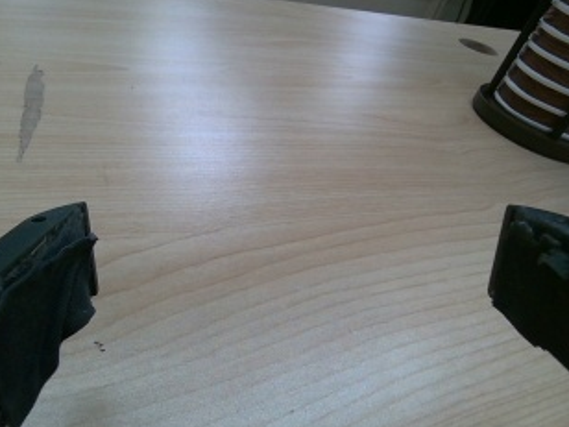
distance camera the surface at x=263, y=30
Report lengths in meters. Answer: Its depth is about 0.364 m.
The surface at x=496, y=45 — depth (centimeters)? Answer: It's 53.2 cm away.
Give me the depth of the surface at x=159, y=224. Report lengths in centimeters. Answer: The surface at x=159, y=224 sits about 16.2 cm away.
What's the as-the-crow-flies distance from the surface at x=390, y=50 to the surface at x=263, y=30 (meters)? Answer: It's about 0.133 m.
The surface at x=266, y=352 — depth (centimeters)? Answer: The camera is 13.3 cm from the surface at x=266, y=352.
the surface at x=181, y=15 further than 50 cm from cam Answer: no
